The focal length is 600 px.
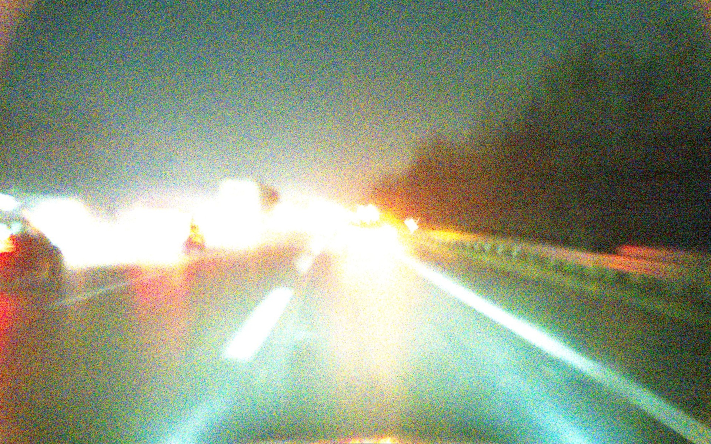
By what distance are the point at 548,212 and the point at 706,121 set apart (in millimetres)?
11326

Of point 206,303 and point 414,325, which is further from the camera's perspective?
point 206,303

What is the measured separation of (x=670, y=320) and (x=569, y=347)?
315 cm

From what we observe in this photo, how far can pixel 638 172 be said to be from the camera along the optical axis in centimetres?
2046

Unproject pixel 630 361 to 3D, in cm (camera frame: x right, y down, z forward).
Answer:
(294, 149, 653)

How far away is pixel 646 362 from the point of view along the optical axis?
21.4 ft

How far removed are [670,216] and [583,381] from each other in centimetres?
1341

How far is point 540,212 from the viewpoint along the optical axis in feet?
91.5

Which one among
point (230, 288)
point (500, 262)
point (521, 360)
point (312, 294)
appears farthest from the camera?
point (500, 262)

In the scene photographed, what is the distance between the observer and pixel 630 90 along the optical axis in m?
19.9

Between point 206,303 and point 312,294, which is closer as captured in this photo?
point 206,303

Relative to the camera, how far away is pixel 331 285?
13493 millimetres

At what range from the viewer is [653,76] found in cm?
2046

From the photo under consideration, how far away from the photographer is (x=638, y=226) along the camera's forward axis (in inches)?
727

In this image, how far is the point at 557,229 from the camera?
2707 centimetres

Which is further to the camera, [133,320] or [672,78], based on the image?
[672,78]

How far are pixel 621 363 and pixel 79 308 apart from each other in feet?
27.0

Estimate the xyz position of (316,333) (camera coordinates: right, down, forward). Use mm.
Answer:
(-601, 1457, 7942)

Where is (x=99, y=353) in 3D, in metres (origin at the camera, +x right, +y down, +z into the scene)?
(-2.98, 1.47, 6.81)

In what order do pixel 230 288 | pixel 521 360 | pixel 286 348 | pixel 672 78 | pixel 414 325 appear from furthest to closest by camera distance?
pixel 672 78 → pixel 230 288 → pixel 414 325 → pixel 286 348 → pixel 521 360

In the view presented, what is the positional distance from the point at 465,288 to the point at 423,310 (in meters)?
3.34

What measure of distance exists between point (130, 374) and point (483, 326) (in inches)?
194

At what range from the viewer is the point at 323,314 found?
957 centimetres
